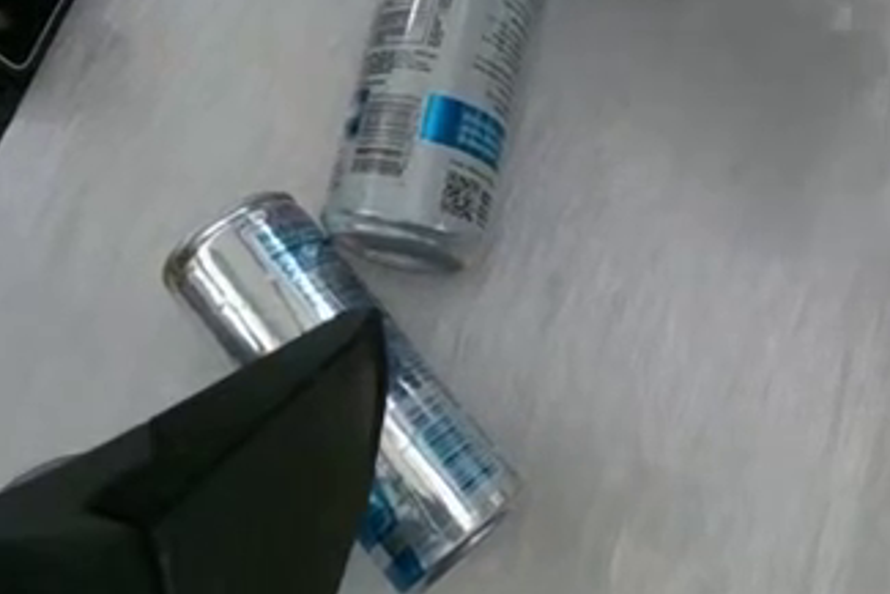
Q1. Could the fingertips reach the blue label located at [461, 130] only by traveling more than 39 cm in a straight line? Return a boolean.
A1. false

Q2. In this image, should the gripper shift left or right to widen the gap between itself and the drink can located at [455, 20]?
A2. right

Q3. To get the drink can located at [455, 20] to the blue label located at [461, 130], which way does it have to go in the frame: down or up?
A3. down

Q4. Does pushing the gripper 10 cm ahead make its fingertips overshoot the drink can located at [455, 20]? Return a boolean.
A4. false

